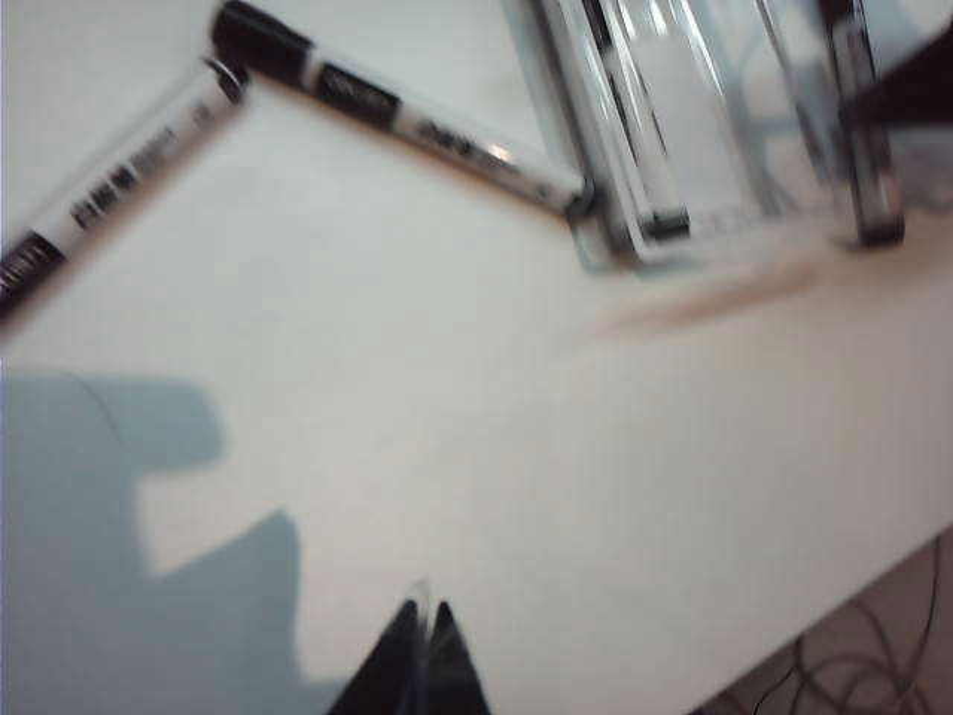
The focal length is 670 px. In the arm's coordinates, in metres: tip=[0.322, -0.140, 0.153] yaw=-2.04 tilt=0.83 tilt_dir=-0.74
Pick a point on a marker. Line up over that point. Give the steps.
Marker: at (210, 96)
Spot straight below the gripper: (342, 589)
Error right in the image ≈ -0.054 m
Error up in the image ≈ 0.144 m
Image right, in the arm's axes = (cos(yaw), sin(yaw)) = (cos(-2.04), sin(-2.04)) = (-0.452, -0.892)
Image up, in the arm's axes = (-sin(yaw), cos(yaw)) = (0.892, -0.452)
Move = error right × image right + error up × image up = -0.054 × (-0.452, -0.892) + 0.144 × (0.892, -0.452) = (0.153, -0.017) m
Target = tip + move = (0.322, -0.140) + (0.153, -0.017) = (0.475, -0.157) m
Distance to move = √(0.153² + (-0.017)²) = 0.154 m
Lined up to begin with (within 0.02 m)? 0.154 ≥ 0.02, so no
